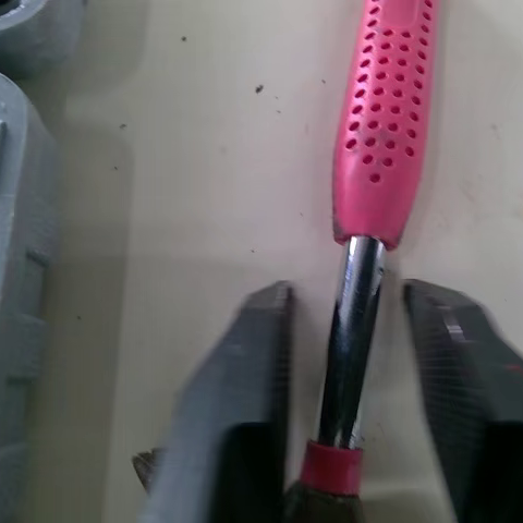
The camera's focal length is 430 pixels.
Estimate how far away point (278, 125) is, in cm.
11.4
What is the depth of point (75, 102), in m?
0.11
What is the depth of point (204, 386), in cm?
6.3
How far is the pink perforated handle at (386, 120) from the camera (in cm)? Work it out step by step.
Physical span ~ 2.0 cm
Opposite edges: (342, 116), (427, 125)
Span in the image = sqrt((427 - 342)**2 + (125 - 116)**2) = 85 px
Distance = focal length * physical span / span in the image = 430 * 2.0 / 85 = 10.1 cm
